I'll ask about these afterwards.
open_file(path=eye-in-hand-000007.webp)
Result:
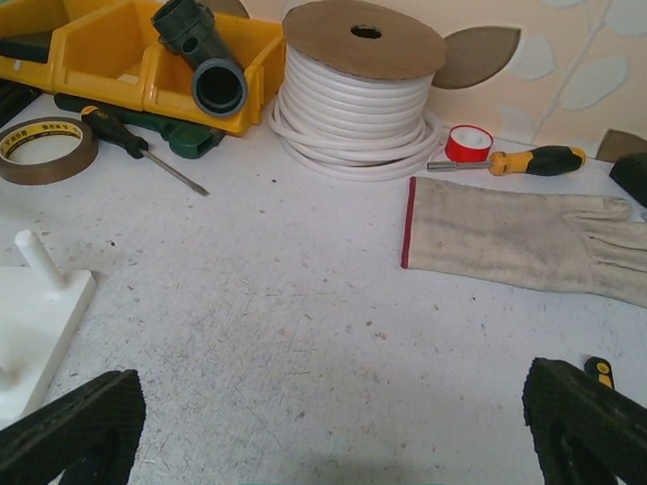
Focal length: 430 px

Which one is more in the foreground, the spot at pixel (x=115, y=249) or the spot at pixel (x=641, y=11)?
spot at pixel (x=115, y=249)

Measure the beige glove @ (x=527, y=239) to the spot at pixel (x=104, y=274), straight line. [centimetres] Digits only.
37.1

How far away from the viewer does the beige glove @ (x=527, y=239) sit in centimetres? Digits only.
39.4

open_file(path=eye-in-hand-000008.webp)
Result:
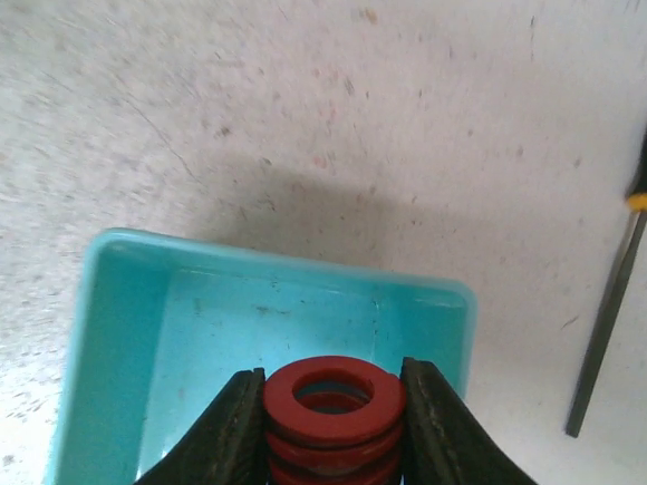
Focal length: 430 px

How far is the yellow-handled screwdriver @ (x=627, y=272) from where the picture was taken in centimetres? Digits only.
21.1

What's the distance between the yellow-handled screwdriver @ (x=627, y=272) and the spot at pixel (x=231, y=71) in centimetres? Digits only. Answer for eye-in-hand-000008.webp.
21.0

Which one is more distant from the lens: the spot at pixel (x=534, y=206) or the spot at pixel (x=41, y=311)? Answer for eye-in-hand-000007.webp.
spot at pixel (x=534, y=206)

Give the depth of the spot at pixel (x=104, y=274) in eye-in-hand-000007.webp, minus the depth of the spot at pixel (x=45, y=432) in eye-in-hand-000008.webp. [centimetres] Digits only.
19.3

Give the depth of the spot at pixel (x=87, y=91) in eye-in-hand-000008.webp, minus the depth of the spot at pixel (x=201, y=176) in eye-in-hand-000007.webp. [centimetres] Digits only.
-28.0

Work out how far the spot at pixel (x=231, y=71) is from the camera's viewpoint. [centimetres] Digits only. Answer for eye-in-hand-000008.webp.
18.6

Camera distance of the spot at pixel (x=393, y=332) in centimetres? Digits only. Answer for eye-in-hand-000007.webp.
34.2

